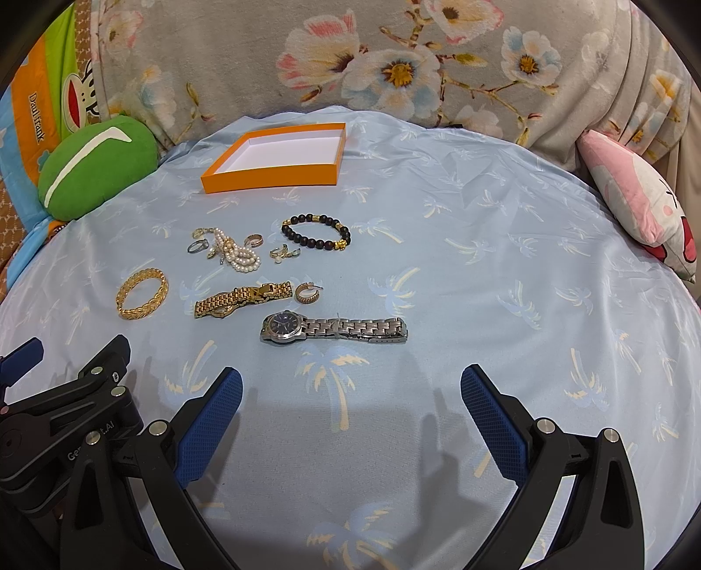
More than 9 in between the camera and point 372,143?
yes
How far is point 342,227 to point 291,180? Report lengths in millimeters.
They're about 145 mm apart.
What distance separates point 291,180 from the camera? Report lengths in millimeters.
Roughly 343 mm.
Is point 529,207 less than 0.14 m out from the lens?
no
